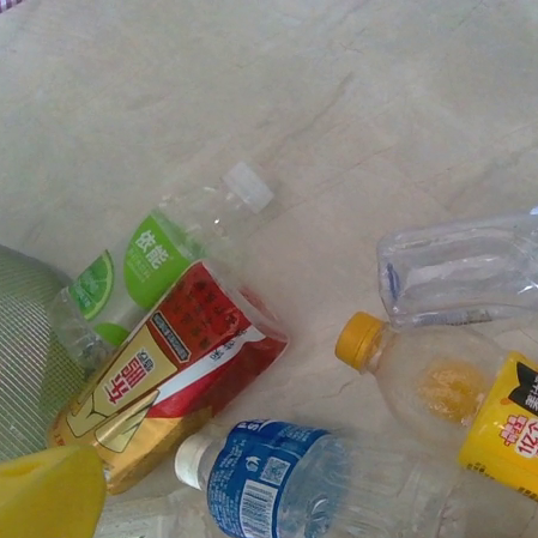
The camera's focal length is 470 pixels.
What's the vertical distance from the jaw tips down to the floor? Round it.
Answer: Approx. 8 inches.
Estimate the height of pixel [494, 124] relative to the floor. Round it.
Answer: Approx. 0 inches.
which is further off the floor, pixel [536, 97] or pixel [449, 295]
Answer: Pixel [449, 295].
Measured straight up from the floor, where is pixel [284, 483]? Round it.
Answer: Approx. 3 inches.
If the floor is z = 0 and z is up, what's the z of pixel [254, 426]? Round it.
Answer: Approx. 2 inches.
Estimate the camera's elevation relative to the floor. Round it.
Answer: Approx. 11 inches.
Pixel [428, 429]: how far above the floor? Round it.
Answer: Approx. 2 inches.
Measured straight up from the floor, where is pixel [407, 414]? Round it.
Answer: Approx. 2 inches.
